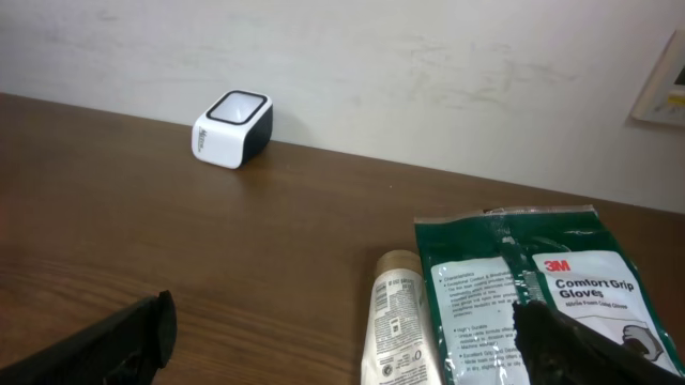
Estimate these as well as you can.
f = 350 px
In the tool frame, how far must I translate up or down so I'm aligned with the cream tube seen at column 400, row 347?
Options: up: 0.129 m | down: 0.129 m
down: 0.129 m
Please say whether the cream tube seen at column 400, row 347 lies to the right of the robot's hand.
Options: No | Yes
Yes
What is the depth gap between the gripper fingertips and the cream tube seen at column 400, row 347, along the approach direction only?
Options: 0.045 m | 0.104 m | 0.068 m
0.104 m
